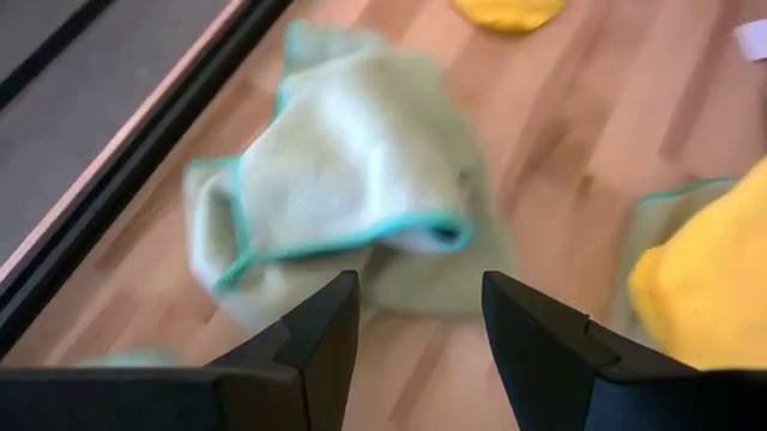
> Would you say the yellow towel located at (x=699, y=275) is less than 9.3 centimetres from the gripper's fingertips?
No.
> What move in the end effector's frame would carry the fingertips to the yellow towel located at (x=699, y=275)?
15.9 centimetres right / 4.5 centimetres down / 9.0 centimetres forward.
